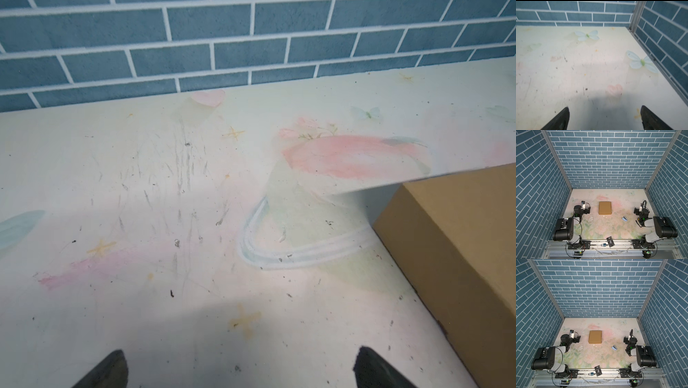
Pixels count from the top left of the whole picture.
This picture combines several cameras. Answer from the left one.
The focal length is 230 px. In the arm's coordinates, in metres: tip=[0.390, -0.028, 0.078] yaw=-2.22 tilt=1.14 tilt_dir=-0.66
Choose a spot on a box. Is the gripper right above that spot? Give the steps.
Box: at (491, 266)
Going straight down, the gripper lands at: (234, 383)
Gap right in the image ≈ 0.155 m
Gap up in the image ≈ 0.047 m
Image right, in the arm's axes = (cos(yaw), sin(yaw)) = (cos(-2.22), sin(-2.22)) = (-0.605, -0.797)
Image up, in the arm's axes = (-sin(yaw), cos(yaw)) = (0.797, -0.605)
Move = gap right × image right + gap up × image up = 0.155 × (-0.605, -0.797) + 0.047 × (0.797, -0.605) = (-0.056, -0.152) m
Target = tip + move = (0.390, -0.028) + (-0.056, -0.152) = (0.334, -0.180) m
Distance to move = √((-0.056)² + (-0.152)²) = 0.162 m
Lined up (within 0.02 m)? 0.162 ≥ 0.02, so no
